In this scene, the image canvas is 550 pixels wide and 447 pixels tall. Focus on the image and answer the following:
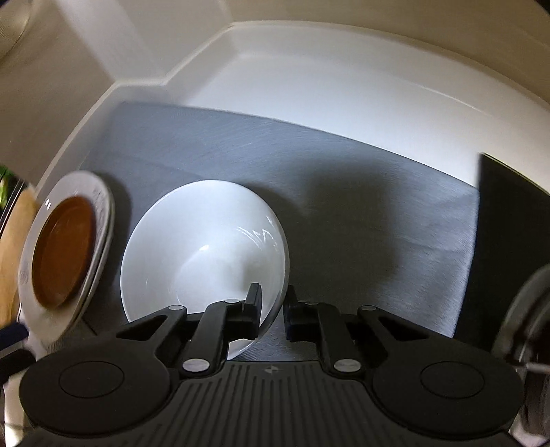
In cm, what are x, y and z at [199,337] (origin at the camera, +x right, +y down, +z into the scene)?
(-2.1, 3.0, 6.9)

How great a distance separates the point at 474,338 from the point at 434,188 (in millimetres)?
124

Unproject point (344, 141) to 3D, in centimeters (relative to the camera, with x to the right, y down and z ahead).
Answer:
(6.4, -8.3, 21.4)

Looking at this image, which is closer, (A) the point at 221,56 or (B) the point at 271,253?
(B) the point at 271,253

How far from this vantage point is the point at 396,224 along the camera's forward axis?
17.9 centimetres

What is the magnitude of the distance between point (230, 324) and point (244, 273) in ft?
0.24

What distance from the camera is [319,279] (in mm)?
180

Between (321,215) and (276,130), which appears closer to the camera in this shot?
(321,215)

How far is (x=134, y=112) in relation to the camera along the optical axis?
0.30 metres

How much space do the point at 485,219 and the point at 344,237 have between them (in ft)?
0.43

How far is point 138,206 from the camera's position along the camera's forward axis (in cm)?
24.9

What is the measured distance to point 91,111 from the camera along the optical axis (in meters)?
0.30

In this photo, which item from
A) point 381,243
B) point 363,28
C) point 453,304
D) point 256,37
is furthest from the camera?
point 256,37

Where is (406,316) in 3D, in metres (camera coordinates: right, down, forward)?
(0.092, 0.057, 0.155)

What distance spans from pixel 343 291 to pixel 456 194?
12.7 centimetres

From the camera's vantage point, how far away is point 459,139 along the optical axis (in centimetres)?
19.8

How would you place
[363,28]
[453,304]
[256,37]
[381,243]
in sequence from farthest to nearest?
[256,37]
[363,28]
[381,243]
[453,304]

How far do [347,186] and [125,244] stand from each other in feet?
0.73

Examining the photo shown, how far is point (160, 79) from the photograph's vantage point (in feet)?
0.88

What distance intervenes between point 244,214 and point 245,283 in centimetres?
4.4

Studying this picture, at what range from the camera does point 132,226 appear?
0.798 feet

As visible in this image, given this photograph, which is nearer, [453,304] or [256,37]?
[453,304]

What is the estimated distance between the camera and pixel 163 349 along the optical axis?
0.06 meters
